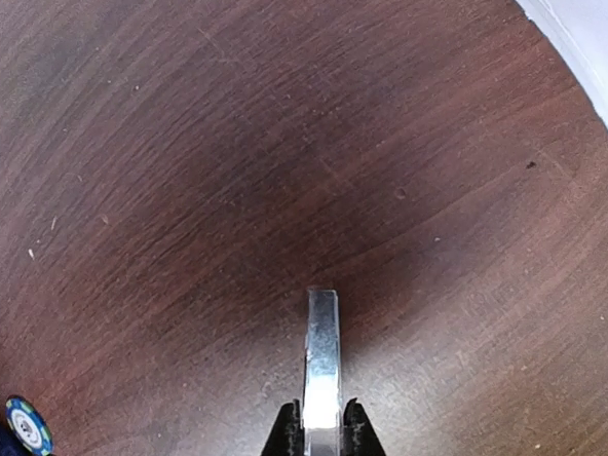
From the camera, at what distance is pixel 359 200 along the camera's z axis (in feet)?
0.399

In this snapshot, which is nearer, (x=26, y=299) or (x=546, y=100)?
(x=546, y=100)

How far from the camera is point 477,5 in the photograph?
114mm

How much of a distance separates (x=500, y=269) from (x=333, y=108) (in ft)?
0.288

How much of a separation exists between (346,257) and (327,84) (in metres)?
0.064

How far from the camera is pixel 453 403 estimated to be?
122 mm

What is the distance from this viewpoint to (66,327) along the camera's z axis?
0.135 metres

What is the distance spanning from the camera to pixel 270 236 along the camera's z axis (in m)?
0.125

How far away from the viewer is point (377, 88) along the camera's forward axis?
0.120 metres

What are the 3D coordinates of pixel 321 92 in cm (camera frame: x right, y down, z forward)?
(0.6, -4.9, 12.1)

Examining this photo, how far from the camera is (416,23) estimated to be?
117 mm

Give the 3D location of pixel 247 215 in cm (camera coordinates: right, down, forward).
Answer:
(-2.1, -0.5, 12.5)

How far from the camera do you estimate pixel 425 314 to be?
4.78 inches

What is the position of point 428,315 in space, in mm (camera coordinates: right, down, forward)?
(46, 33, 121)

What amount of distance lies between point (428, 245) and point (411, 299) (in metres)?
0.021

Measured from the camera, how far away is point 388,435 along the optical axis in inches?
4.91

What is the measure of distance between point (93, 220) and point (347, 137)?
0.110m

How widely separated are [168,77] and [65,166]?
63 mm

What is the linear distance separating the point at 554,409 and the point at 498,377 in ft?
0.140

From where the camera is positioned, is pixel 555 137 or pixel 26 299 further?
pixel 26 299

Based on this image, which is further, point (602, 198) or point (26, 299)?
point (26, 299)
